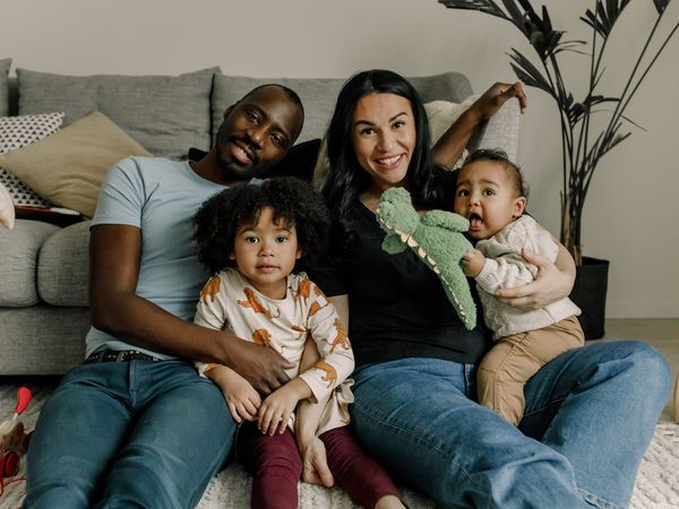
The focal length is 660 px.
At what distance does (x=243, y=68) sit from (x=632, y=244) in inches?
72.8

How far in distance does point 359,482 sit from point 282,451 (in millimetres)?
154

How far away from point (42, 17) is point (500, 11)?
6.16 feet

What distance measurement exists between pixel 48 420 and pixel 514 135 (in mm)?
1388

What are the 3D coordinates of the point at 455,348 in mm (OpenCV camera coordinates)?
(241, 197, 1376)

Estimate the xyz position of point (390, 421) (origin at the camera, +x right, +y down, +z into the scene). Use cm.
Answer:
(9, 31, 122)

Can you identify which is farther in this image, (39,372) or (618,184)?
(618,184)

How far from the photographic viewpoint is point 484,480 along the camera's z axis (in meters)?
1.01

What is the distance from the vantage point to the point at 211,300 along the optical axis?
137 centimetres

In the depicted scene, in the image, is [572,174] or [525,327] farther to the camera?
[572,174]

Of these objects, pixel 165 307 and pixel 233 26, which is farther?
pixel 233 26

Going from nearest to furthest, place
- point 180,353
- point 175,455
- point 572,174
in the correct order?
1. point 175,455
2. point 180,353
3. point 572,174

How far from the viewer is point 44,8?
2.77m

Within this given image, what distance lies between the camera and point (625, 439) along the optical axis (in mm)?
1157

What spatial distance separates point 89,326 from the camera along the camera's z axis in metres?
1.75

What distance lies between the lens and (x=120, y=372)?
1284 mm

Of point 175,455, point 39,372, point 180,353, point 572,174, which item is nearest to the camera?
point 175,455

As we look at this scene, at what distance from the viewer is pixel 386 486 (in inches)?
47.1

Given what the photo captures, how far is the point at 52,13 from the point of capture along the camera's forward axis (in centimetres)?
278

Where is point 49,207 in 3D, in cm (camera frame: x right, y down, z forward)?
(-98, -16, 222)

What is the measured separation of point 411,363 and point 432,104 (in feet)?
3.14

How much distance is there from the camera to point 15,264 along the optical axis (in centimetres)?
172

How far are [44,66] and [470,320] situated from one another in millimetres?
2342
